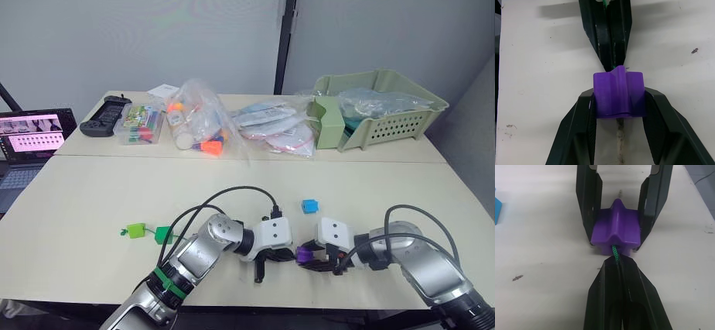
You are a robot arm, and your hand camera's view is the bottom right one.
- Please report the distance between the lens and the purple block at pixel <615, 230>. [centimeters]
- I'd estimate 8.2 centimeters.
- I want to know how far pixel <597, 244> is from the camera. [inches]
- About 3.6 inches.
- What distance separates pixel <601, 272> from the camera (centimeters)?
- Its depth is about 7.5 centimeters.
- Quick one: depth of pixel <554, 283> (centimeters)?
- Pixel <554, 283> sits about 9.4 centimeters away.
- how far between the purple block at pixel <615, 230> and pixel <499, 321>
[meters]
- 0.094 meters
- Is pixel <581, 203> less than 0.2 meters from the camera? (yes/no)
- yes
